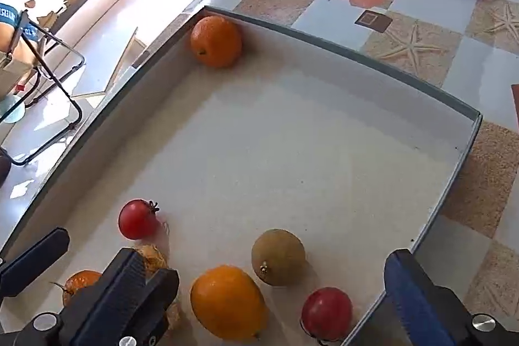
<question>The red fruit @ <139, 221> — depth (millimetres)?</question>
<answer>185 mm</answer>
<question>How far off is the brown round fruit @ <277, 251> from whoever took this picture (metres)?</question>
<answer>0.154 m</answer>
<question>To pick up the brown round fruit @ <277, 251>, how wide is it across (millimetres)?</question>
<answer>26 mm</answer>
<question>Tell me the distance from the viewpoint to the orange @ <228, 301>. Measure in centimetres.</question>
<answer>13.7 cm</answer>
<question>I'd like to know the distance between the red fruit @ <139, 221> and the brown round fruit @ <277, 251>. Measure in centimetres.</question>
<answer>8.4 cm</answer>
